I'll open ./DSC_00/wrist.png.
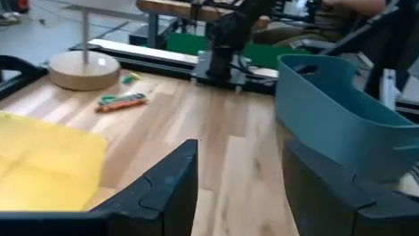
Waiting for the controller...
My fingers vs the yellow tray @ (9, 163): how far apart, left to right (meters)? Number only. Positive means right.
-0.285
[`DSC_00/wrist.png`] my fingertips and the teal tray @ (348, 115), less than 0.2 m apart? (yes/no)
no
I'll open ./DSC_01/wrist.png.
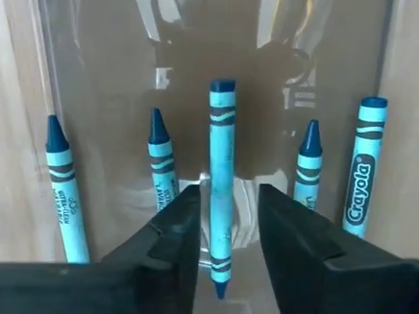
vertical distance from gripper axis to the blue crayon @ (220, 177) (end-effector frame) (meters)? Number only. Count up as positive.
0.008
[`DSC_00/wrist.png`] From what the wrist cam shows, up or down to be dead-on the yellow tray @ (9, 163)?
down
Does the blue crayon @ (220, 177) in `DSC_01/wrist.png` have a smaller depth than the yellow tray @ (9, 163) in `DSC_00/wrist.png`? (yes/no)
yes
